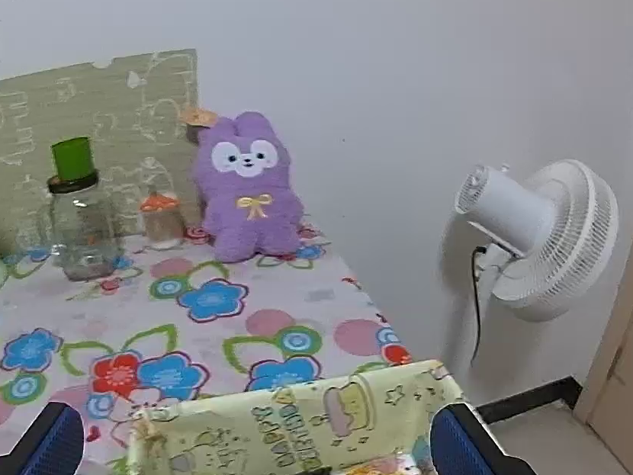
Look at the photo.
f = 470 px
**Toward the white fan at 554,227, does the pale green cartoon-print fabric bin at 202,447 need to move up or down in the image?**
up

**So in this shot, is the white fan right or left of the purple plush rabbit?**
right

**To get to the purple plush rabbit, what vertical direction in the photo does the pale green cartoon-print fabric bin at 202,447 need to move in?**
up

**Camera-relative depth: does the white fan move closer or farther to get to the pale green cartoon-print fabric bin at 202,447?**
closer

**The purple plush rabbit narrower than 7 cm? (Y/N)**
N

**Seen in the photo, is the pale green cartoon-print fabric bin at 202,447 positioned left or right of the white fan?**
left

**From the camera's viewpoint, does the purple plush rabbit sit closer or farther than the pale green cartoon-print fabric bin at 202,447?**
farther

